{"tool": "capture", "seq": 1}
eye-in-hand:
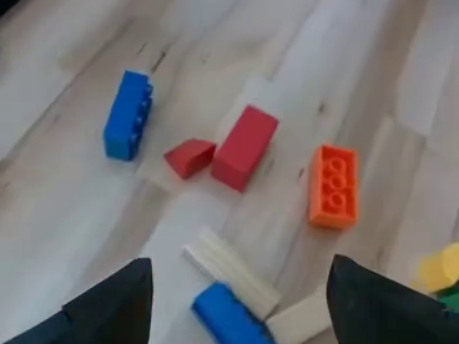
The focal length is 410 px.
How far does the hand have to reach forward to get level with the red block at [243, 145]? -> Roughly 0.216 m.
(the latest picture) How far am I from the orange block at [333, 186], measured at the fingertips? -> Around 0.244 m, I'd say.
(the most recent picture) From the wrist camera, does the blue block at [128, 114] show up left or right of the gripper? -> Going by the photo, left.
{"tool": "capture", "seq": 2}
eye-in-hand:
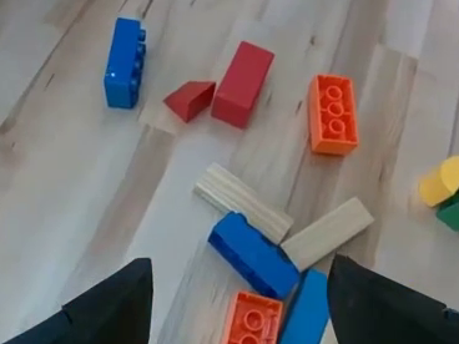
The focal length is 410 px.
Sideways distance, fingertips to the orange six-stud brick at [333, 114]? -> Approximately 0.100 m to the right.
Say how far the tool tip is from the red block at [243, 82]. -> About 0.241 m.
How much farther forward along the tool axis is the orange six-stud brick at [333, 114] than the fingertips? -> I'd say 0.248 m.
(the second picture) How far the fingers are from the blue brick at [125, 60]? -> It's 0.249 m.
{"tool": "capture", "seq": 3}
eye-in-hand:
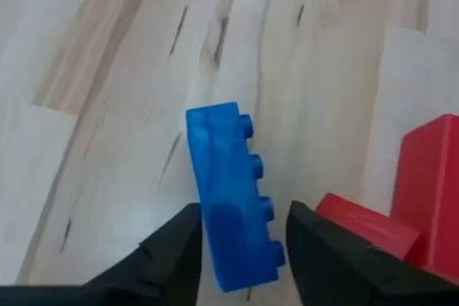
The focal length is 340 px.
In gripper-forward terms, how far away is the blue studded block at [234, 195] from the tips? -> The blue studded block at [234, 195]: 0.006 m.
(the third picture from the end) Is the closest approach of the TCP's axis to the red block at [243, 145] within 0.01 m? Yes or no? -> no
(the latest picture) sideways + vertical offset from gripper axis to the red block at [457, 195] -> 0.081 m to the right and 0.002 m up.
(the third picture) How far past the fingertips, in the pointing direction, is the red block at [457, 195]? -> Roughly 0.015 m ahead of the tips.
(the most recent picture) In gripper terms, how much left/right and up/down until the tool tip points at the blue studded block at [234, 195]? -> Slide 0.002 m to the left and 0.006 m up.
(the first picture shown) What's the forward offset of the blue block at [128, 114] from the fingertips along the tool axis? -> Looks like 0.217 m.
